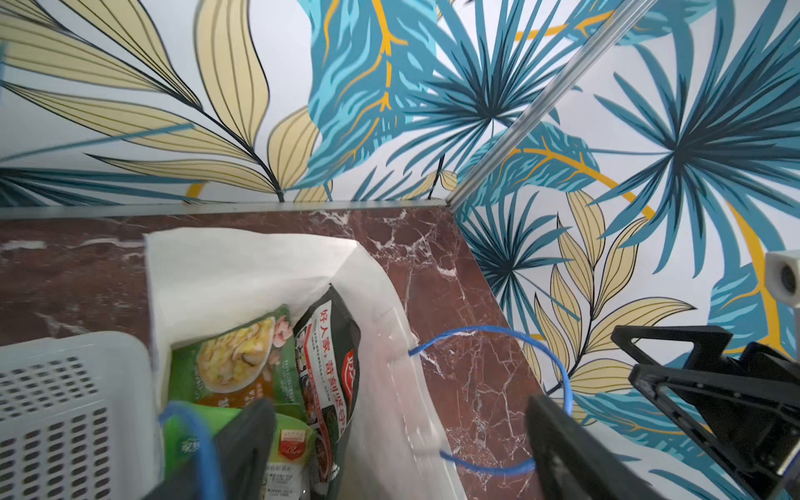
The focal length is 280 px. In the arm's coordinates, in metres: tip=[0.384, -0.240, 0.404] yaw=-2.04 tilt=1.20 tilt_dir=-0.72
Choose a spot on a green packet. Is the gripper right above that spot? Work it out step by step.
Green packet: pixel (240, 367)
Where the gripper would land: (238, 462)
Offset right in the image ≈ -0.036 m
Offset up in the image ≈ 0.079 m
Image right, in the arm's axes = (cos(yaw), sin(yaw)) = (cos(-2.04), sin(-2.04)) = (-0.452, -0.892)
Image up, in the arm's axes = (-sin(yaw), cos(yaw)) = (0.892, -0.452)
Move = offset right × image right + offset up × image up = -0.036 × (-0.452, -0.892) + 0.079 × (0.892, -0.452) = (0.087, -0.004) m
New position = tip + move = (0.384, -0.240) + (0.087, -0.004) = (0.471, -0.244) m
Length of the move = √(0.087² + (-0.004)²) = 0.087 m
Lined up (within 0.02 m)? 0.087 ≥ 0.02, so no
